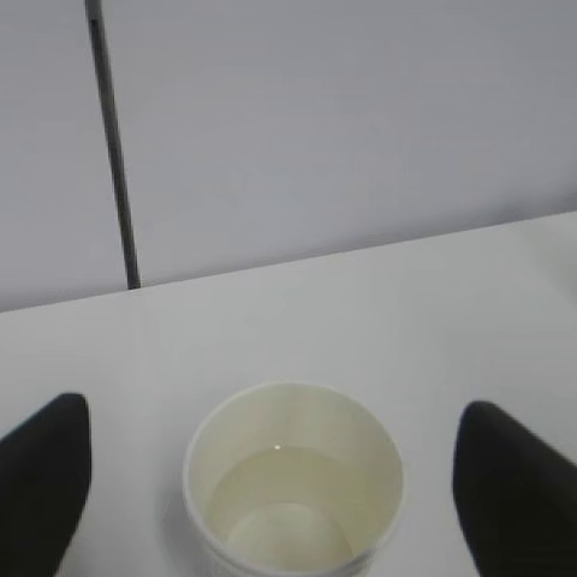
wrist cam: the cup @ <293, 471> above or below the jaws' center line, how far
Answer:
Down: 3.7 inches
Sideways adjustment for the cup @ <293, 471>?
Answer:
Right: 0.3 inches
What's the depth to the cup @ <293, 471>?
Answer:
Roughly 9.7 inches
